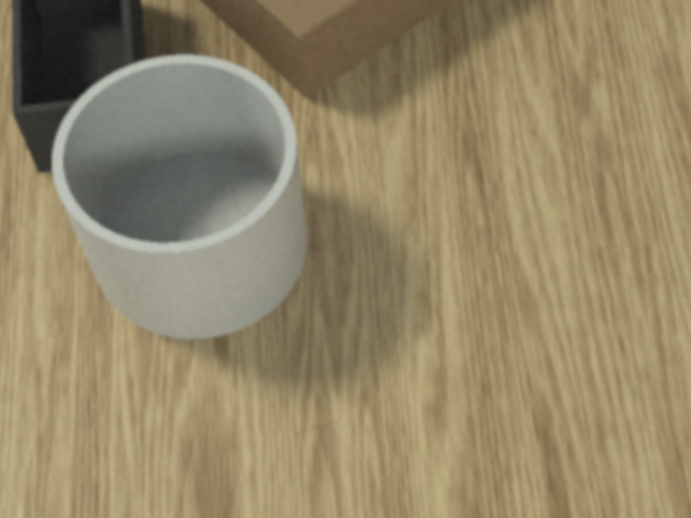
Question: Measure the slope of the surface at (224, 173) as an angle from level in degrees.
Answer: 0

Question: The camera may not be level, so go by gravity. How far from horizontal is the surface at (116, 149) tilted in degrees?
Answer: 89

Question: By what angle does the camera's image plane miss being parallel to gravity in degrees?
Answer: 58

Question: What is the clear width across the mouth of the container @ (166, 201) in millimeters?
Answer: 64

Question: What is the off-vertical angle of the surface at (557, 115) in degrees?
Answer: 90

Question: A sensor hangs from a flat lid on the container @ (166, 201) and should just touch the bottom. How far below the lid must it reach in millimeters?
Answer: 44

